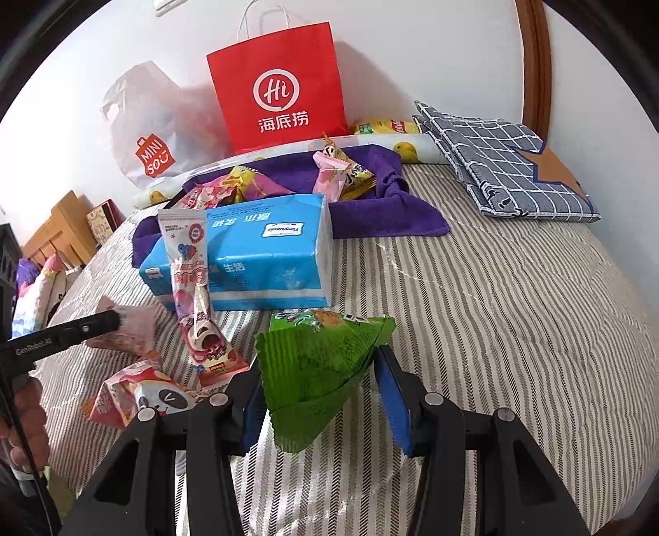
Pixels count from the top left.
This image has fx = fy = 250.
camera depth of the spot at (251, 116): 37.9 cm.
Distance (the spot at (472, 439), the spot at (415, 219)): 21.3 cm.
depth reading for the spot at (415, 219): 23.4 cm.
